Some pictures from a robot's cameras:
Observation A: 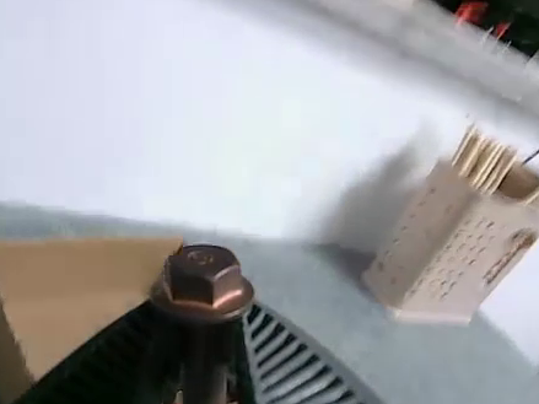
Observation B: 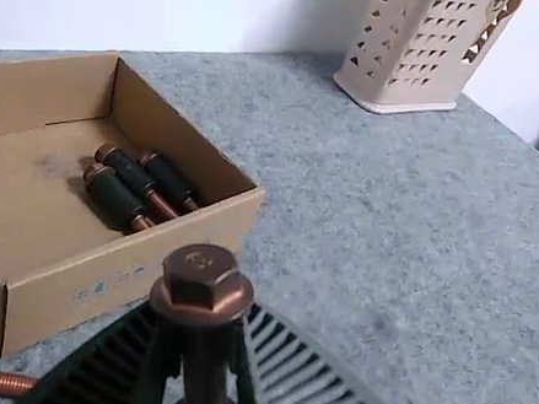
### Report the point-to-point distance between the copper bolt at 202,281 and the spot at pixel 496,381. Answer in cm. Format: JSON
{"estimate_cm": 28.4}

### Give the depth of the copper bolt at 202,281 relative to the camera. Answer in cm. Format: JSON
{"estimate_cm": 10.3}

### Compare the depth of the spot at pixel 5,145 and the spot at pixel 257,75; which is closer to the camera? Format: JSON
{"estimate": "spot at pixel 5,145"}

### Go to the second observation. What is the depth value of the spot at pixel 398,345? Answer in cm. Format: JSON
{"estimate_cm": 32.6}

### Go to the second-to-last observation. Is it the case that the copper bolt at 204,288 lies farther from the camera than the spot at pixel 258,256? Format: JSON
{"estimate": false}

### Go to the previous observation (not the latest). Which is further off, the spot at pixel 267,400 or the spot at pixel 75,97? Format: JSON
{"estimate": "spot at pixel 75,97"}

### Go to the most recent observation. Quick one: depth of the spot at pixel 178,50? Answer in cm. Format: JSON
{"estimate_cm": 51.6}

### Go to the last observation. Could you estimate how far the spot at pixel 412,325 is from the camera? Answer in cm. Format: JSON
{"estimate_cm": 34.3}

